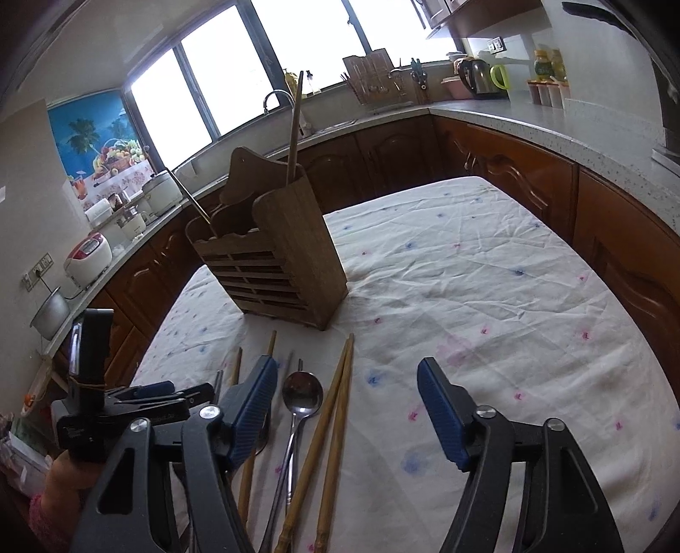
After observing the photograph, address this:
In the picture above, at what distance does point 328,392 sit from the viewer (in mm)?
197

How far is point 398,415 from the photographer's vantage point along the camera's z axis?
16.6cm

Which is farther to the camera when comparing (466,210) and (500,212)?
(466,210)

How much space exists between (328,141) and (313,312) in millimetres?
1072

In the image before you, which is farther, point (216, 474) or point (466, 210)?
point (466, 210)

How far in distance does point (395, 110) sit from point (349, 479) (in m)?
1.501

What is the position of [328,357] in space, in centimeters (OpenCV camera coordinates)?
(-1.5, 5.9, 22.9)

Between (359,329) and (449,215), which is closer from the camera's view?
(359,329)

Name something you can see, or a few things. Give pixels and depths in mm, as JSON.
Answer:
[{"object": "long stick", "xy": [293, 127], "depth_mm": 187}, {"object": "bench", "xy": [467, 297], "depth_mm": 219}, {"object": "spoon", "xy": [300, 397], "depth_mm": 188}, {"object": "chopsticks", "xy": [341, 410], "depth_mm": 180}, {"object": "utensil rack", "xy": [272, 264], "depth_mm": 218}]

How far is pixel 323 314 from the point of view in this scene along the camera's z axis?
25.6 centimetres

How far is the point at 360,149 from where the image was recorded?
1.071m

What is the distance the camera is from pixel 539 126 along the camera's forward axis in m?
0.264

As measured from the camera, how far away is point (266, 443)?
0.179 m

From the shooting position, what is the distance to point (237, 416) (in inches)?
2.85

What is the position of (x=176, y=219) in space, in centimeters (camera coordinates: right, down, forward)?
(-98.0, -41.9, 125.1)

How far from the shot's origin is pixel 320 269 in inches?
9.66

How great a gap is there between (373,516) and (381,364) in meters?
0.119

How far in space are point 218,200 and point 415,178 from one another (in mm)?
1040
